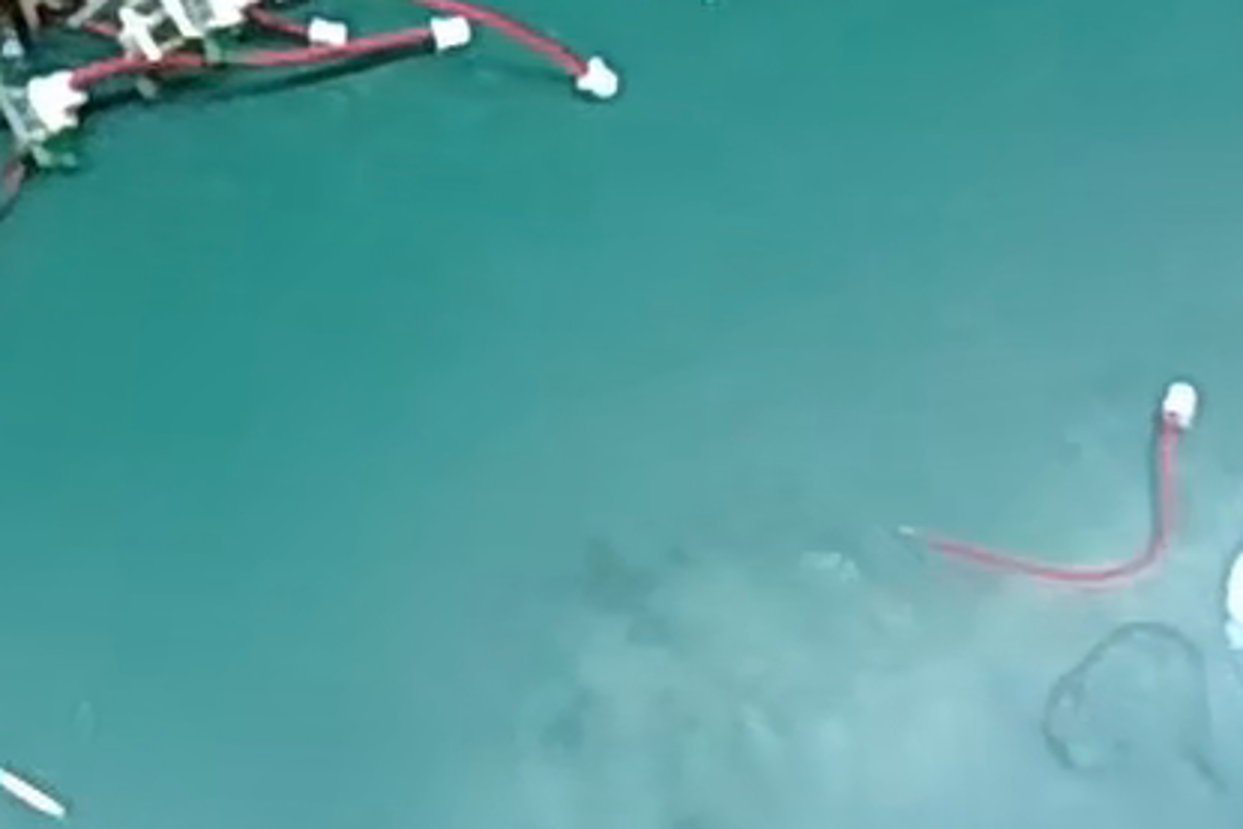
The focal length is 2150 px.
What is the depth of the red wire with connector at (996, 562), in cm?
27.8
